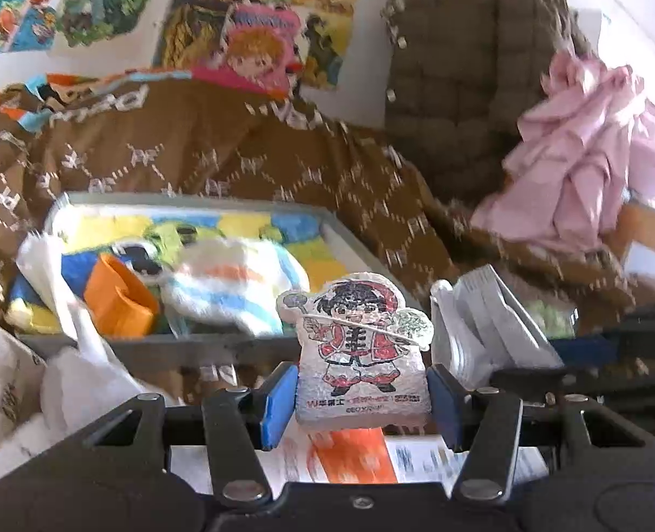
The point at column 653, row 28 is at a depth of 145.1 cm.
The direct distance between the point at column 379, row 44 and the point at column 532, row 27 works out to 54.1 cm.
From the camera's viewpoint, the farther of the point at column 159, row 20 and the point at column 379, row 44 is the point at column 379, row 44.
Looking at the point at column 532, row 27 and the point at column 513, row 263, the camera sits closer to the point at column 513, row 263.
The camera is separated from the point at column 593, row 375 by 13.8 cm.
